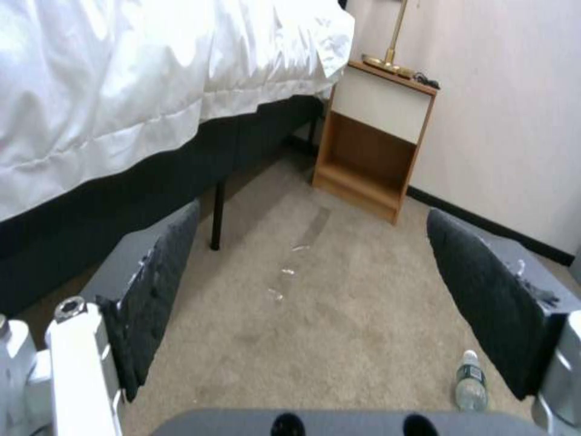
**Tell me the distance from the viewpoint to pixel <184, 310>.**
0.685 m

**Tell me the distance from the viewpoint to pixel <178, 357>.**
0.594 m

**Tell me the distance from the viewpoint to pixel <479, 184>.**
1.505 m

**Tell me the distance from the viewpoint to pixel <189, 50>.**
0.405 m

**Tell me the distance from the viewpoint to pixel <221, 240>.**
0.916 m

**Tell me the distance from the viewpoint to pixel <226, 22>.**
0.487 m

